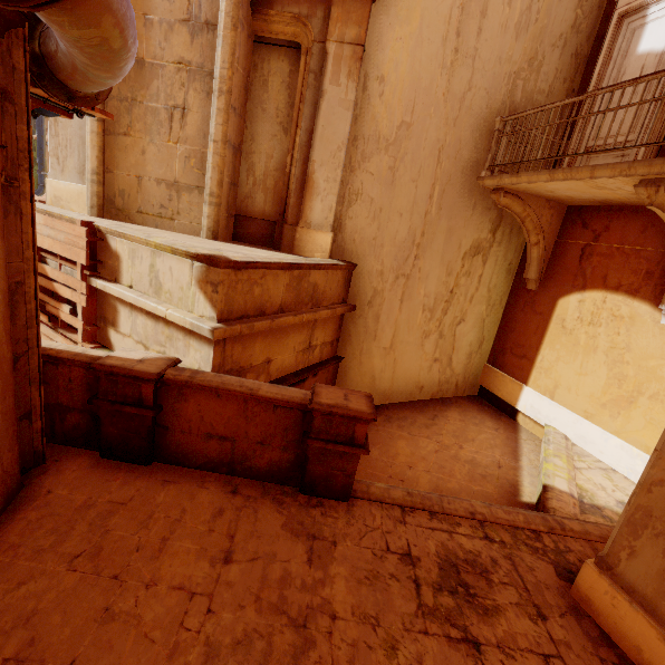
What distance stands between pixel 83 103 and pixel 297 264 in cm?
330

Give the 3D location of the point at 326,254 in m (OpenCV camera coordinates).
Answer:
(-0.13, -1.58, 7.28)

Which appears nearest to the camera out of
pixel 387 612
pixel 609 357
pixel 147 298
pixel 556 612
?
pixel 387 612

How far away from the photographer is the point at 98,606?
267 cm

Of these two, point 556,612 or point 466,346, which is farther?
point 466,346

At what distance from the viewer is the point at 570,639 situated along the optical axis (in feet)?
10.3

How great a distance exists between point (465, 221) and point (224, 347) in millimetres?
5999

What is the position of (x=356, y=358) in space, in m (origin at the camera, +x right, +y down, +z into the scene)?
(0.56, 0.62, 8.43)

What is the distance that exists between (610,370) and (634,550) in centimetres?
436

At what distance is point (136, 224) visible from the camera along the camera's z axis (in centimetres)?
724

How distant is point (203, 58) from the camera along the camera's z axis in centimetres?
634

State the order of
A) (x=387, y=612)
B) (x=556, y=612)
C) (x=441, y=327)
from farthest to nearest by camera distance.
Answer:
(x=441, y=327) → (x=556, y=612) → (x=387, y=612)

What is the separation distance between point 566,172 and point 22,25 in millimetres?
6602

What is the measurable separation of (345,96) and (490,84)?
121 inches

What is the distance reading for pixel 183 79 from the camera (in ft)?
21.2

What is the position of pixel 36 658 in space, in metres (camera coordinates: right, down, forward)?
(-1.94, 2.14, 2.31)

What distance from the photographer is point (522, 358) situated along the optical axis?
8338 mm

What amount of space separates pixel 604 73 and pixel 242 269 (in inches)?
315

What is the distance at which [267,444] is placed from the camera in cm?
413

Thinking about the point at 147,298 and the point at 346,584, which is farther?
the point at 147,298

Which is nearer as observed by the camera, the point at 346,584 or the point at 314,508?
the point at 346,584

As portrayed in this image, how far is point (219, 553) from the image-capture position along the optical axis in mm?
3265

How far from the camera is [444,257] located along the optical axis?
8144mm
